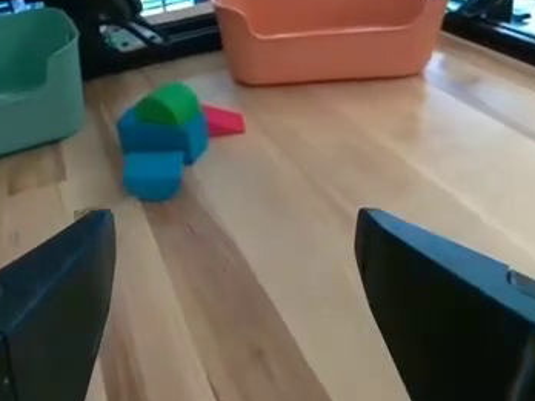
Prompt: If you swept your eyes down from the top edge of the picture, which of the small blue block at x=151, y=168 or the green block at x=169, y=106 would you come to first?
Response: the green block

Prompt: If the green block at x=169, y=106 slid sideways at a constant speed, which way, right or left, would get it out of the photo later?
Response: right

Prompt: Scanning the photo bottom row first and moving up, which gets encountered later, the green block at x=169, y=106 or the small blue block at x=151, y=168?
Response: the green block

